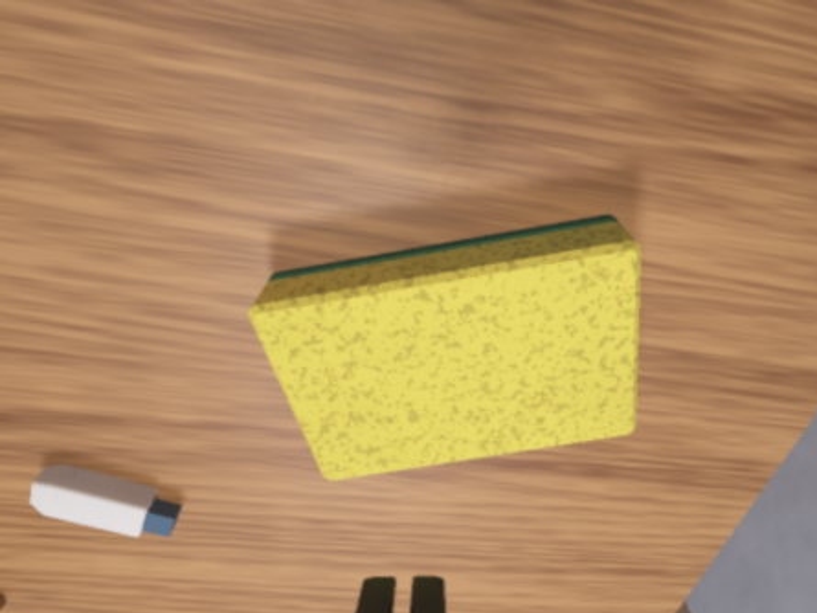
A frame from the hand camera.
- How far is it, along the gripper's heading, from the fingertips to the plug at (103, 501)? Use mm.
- around 80mm
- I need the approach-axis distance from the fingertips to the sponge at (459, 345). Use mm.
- around 68mm
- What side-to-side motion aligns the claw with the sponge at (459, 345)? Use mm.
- right 13mm
